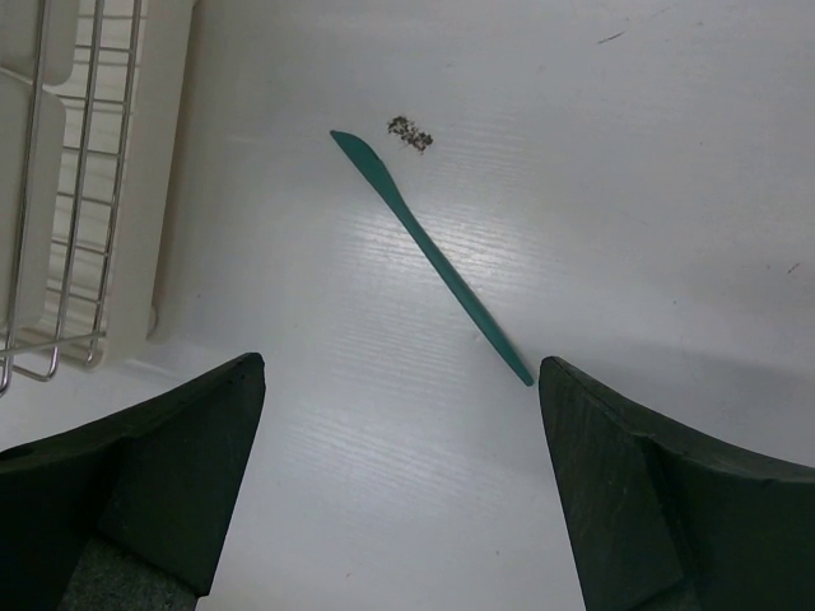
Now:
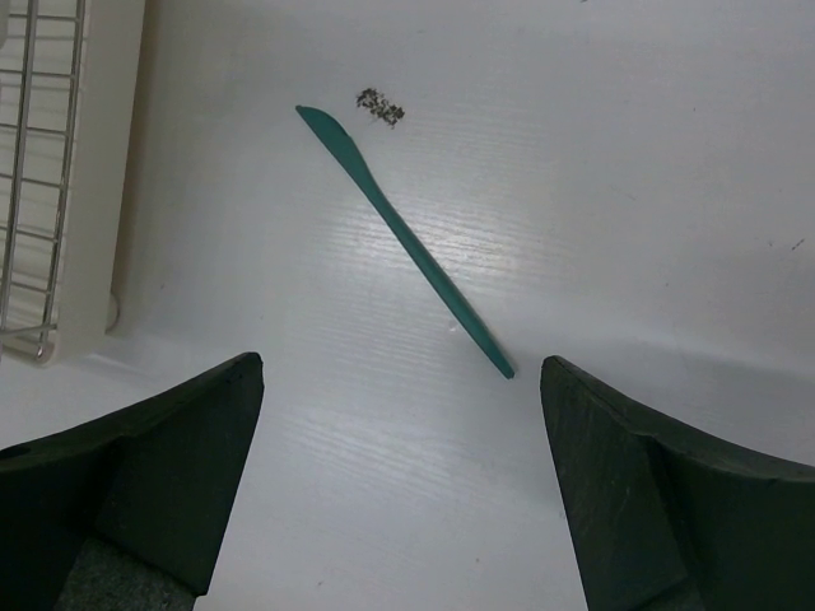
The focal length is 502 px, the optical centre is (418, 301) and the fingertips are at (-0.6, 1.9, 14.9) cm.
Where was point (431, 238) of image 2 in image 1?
[457, 256]
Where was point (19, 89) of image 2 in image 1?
[82, 114]
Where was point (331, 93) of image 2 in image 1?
[364, 120]
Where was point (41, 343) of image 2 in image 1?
[91, 349]
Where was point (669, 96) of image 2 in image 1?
[678, 130]
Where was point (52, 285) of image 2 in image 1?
[102, 296]
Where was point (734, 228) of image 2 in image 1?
[735, 251]
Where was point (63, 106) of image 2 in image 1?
[116, 128]
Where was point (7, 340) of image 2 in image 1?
[62, 347]
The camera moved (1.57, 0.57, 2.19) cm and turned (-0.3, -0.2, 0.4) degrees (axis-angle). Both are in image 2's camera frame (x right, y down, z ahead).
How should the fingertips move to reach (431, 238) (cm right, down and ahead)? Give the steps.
Same point in image 1: (457, 256)
Lens distortion: small
With the camera's turn undone = (457, 256) rotated by (0.3, 0.2, -0.4) degrees = (458, 253)
Parallax in x = 458 - 431 = 27 px
Pixels from centre = 458 - 418 = 40 px
Depth = (focal length * move right - pixels from centre * move ahead) / parallax = (502 * 1.57 - 40 * 2.19) / 27 = (788.14 - 87.6) / 27 = 700.54 / 27 = 25.9 cm
Right of the camera = (x - centre x) * depth / focal length = (431 - 418) * 25.9 / 502 = 0.7 cm
Down from the camera = (y - centre y) * depth / focal length = (238 - 301) * 25.9 / 502 = -3.3 cm
From the fingertips = (right, down, depth) - fingertips = (0.7, -3.3, 25.9) - (-0.6, 1.9, 14.9) = (1.3, -5.2, 11.0) cm
Between the fingers? no
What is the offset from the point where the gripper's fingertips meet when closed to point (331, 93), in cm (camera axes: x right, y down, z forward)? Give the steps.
Same point in image 1: (364, 120)
Lens distortion: small
With the camera's turn undone = (364, 120) rotated by (0.3, 0.2, -0.4) degrees = (364, 117)
Parallax in x = 364 - 331 = 33 px
Pixels from centre = 364 - 418 = -54 px
Depth = (focal length * move right - pixels from centre * move ahead) / parallax = (502 * 1.57 - (-54) * 2.19) / 33 = (788.14 - (-118.26)) / 33 = 906.4 / 33 = 27.5 cm
Right of the camera = (x - centre x) * depth / focal length = (331 - 418) * 27.5 / 502 = -4.8 cm
Down from the camera = (y - centre y) * depth / focal length = (93 - 301) * 27.5 / 502 = -11.4 cm
From the fingertips = (right, down, depth) - fingertips = (-4.8, -11.4, 27.5) - (-0.6, 1.9, 14.9) = (-4.2, -13.3, 12.6) cm
Between the fingers? no
